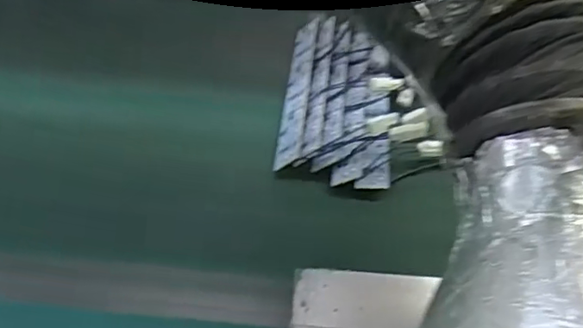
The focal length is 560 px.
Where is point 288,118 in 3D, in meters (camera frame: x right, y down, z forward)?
(-0.003, -0.038, 0.469)

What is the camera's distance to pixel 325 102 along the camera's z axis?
473 mm

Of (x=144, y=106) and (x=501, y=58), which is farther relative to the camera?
(x=144, y=106)

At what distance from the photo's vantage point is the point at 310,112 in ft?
1.516

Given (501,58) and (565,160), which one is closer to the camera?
(565,160)

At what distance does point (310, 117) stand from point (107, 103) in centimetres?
20.6

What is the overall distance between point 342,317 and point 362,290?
24 millimetres

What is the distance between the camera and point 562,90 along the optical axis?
0.720 ft

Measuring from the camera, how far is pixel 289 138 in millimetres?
451

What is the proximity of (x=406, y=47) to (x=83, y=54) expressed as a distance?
1.219 feet

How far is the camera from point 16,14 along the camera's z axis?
1.892ft

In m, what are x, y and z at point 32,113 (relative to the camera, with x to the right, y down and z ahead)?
(-0.234, -0.046, 0.506)

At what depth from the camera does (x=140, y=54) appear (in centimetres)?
56.5

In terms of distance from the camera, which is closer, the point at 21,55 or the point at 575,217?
the point at 575,217

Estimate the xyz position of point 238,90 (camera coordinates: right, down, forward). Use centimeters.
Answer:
(-5.4, -7.6, 57.5)

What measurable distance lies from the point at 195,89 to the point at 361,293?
0.978 feet

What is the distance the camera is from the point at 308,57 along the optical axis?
518mm

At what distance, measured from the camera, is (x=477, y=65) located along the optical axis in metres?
0.238

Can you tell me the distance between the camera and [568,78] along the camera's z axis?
0.218 metres

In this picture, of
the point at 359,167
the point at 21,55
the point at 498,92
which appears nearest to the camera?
the point at 498,92

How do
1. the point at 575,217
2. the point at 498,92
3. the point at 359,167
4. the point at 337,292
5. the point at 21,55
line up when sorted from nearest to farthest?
1. the point at 575,217
2. the point at 498,92
3. the point at 337,292
4. the point at 359,167
5. the point at 21,55

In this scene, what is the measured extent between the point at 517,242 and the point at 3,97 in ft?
1.541

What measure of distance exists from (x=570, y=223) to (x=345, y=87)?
1.007ft
